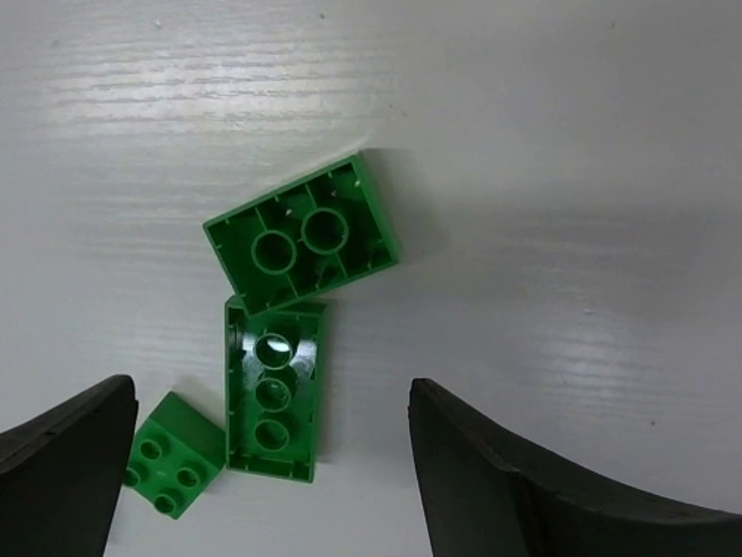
### After rotating the picture a whole turn, is the green lego at column 176, row 460 on the right or left of the green brick at column 317, row 232?
left

### After releasing the green lego at column 176, row 460, which way in the camera image should the wrist move to get to the green brick at column 317, row 232, right or left?
right

